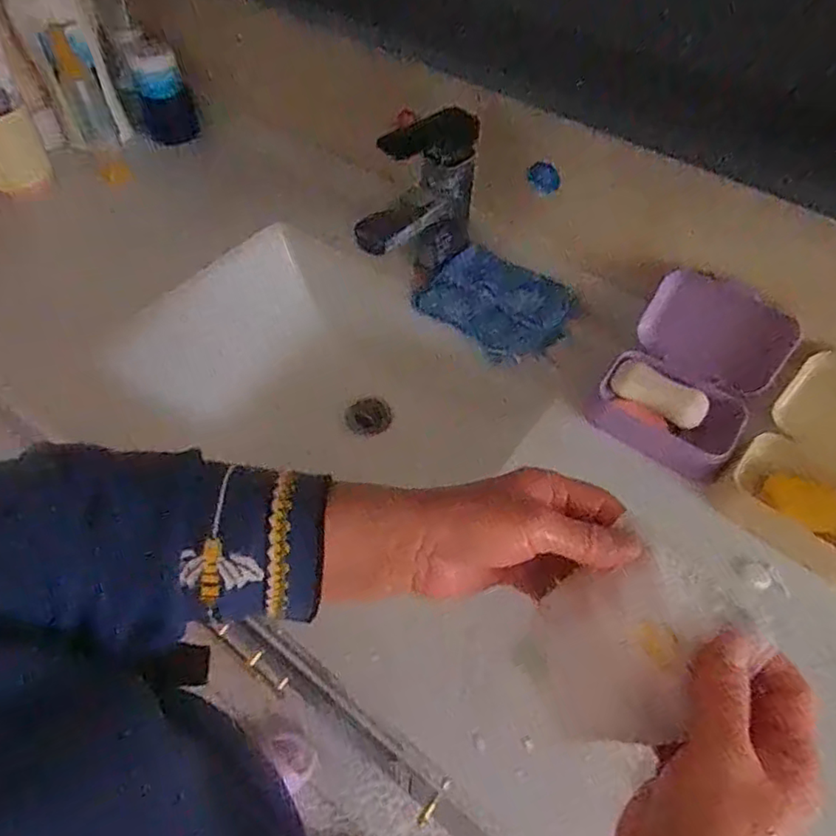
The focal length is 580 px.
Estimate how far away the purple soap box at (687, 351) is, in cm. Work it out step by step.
Edge pixels: (746, 285), (645, 455)
Actual size ≈ 18.9 cm
Size in pixels = √((746 − 645)² + (455 − 285)²) = 198 px
Depth = focal length × actual size ÷ size in pixels = 580 × 18.9 ÷ 198 = 55.4 cm
